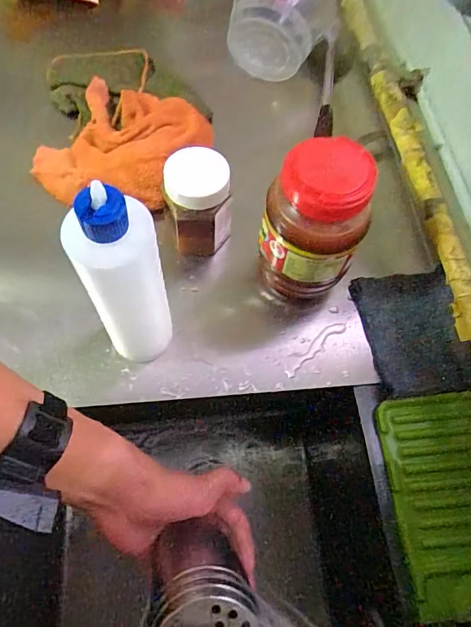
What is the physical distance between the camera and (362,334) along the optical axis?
473mm

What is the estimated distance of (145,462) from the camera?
0.36 m

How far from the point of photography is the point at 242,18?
22.49 inches

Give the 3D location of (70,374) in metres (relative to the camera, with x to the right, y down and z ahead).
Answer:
(-0.163, 0.060, 0.443)

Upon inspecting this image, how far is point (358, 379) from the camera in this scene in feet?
1.48

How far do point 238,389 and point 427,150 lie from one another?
0.33m

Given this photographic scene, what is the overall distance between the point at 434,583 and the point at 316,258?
0.965 ft

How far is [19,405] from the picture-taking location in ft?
1.02

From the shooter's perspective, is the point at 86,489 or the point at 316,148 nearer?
the point at 86,489

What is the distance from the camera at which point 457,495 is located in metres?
0.41

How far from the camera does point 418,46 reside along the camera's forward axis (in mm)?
560

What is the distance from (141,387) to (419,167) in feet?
1.22

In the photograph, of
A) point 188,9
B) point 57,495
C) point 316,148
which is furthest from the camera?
point 188,9

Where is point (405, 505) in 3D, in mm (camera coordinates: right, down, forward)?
(155, 175, 407)

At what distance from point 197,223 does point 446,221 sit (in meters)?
0.25

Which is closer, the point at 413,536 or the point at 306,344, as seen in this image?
the point at 413,536

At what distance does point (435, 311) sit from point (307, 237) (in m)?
0.18

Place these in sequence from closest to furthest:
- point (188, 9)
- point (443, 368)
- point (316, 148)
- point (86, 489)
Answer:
point (86, 489) < point (316, 148) < point (443, 368) < point (188, 9)

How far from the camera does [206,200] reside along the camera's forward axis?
1.415ft

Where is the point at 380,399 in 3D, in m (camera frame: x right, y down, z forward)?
(0.143, 0.085, 0.442)

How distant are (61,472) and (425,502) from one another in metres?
0.32

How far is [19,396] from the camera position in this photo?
1.032 feet
